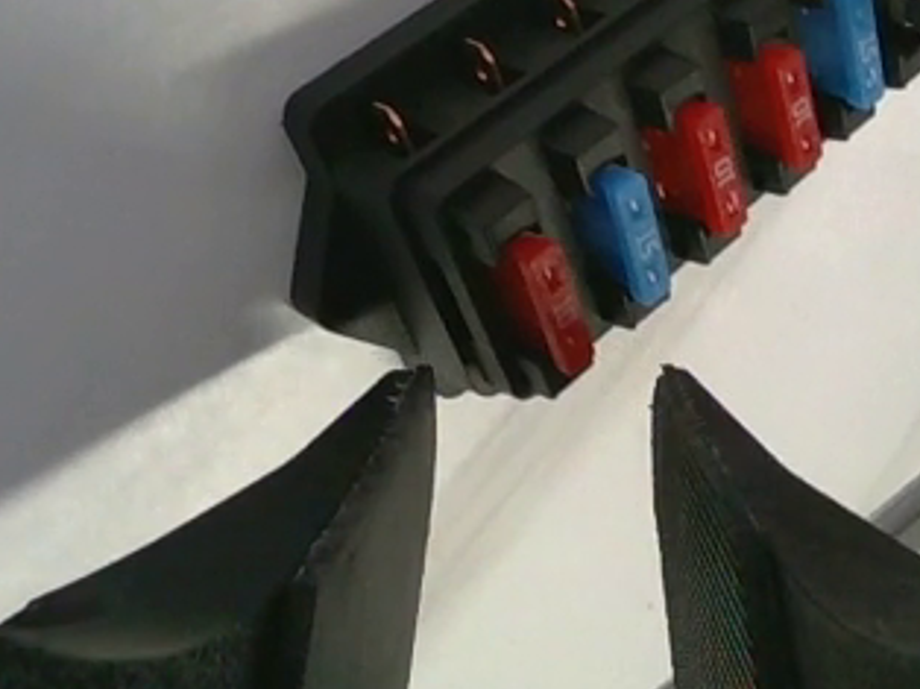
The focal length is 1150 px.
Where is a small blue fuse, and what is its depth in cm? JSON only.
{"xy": [616, 221], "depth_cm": 14.1}
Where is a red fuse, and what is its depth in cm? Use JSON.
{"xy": [531, 268], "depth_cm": 13.6}
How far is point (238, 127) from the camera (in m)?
0.144
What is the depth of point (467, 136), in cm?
14.0
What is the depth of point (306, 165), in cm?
14.8
